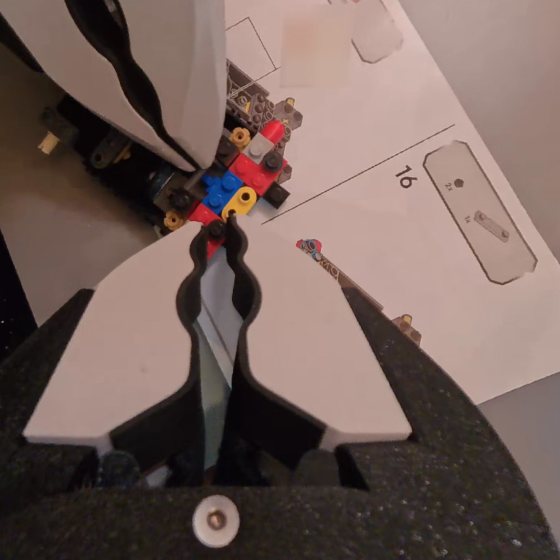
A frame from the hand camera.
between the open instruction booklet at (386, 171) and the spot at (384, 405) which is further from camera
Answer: The open instruction booklet at (386, 171)
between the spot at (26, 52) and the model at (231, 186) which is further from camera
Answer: The model at (231, 186)
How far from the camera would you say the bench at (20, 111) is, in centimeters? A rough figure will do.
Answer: 16 cm
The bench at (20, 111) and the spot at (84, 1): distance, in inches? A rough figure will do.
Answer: 3 in
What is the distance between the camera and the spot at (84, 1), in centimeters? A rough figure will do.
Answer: 10 cm
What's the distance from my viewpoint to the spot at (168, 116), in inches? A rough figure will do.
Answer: 4 in
